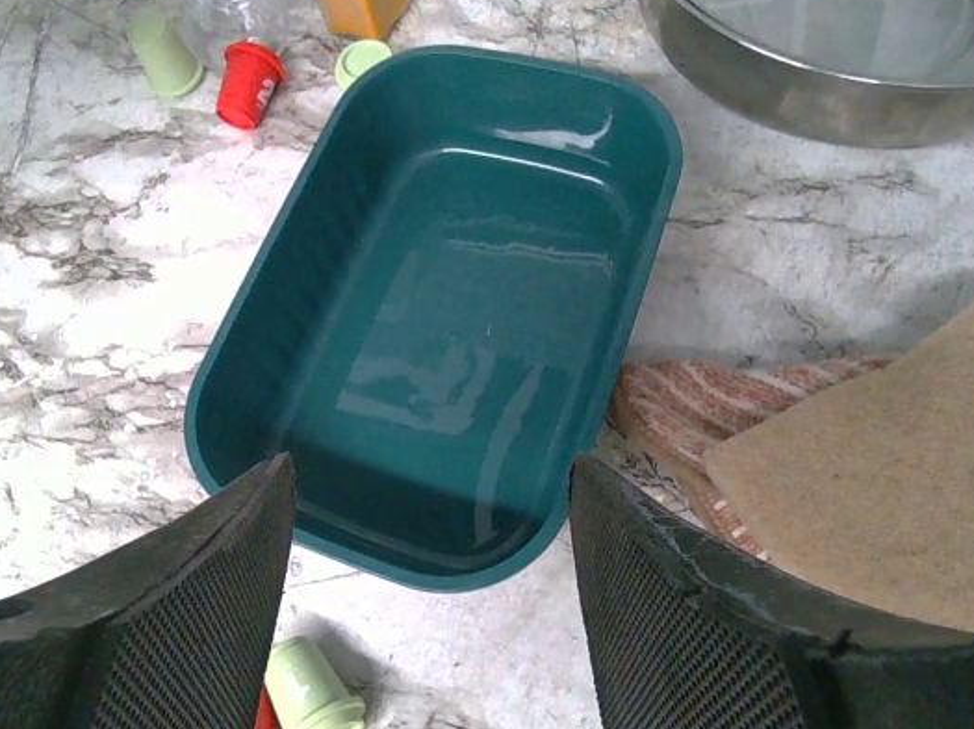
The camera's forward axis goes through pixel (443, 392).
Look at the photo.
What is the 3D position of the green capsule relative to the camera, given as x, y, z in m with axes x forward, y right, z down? (0.286, -0.050, 0.122)
